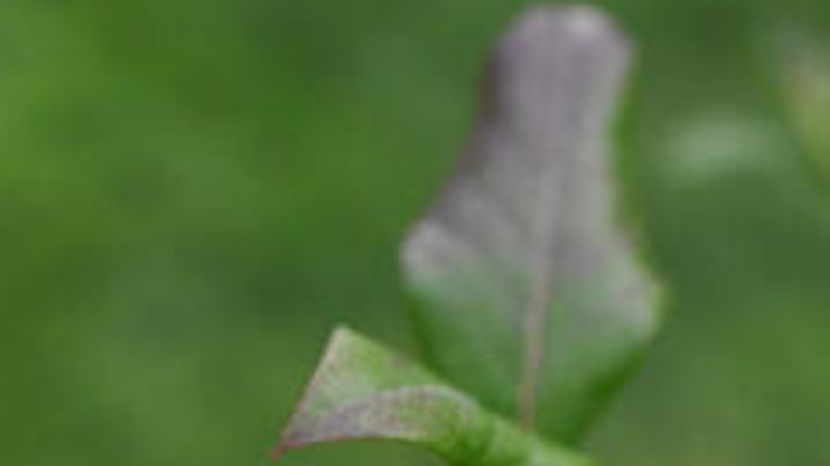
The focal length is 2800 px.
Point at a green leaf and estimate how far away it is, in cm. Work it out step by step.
Location: (537, 233)
Endpoints: (523, 422), (555, 8)
Size in pixels = √((555 - 523)² + (422 - 8)²) = 415 px
Physical size ≈ 3.6 cm
Depth = focal length × physical size / size in pixels = 2800 × 3.6 / 415 = 24.3 cm
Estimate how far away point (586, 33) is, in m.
0.250
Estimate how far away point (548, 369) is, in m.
0.242
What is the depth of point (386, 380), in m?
0.206
